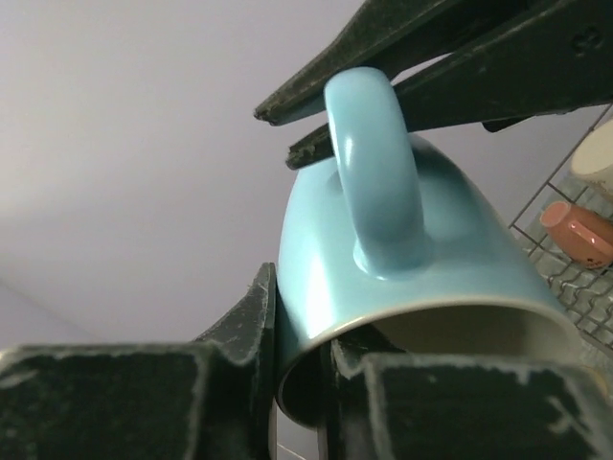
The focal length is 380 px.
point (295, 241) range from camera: 11.3 cm
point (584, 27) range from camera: 7.3 cm
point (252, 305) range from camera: 10.1 cm
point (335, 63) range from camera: 9.0 cm
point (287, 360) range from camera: 8.9 cm
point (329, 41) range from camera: 61.2 cm
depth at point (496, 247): 8.9 cm
